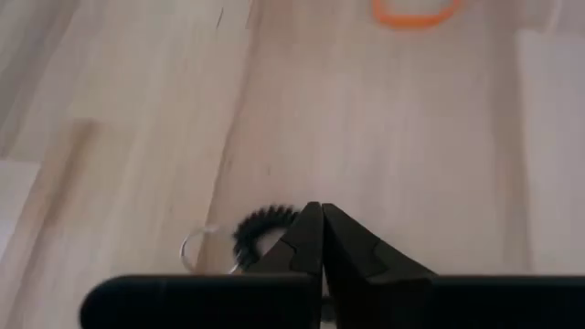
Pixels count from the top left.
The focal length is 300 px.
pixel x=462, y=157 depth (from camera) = 132 mm
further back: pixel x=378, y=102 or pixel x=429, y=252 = pixel x=378, y=102
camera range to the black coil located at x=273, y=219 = 127 mm
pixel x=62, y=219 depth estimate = 137 mm
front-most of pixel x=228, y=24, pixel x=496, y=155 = pixel x=496, y=155
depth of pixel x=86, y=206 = 138 mm
